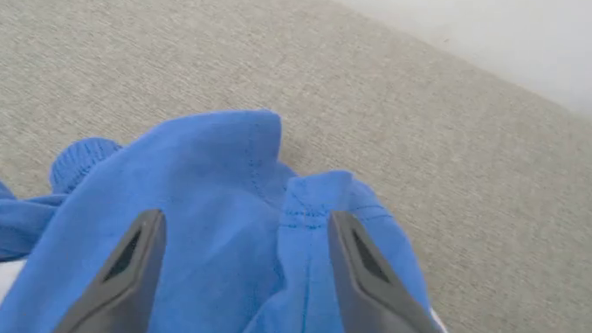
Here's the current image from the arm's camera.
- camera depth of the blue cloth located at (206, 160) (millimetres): 165
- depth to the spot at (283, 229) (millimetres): 142
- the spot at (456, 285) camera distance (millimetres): 211
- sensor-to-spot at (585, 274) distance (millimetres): 233
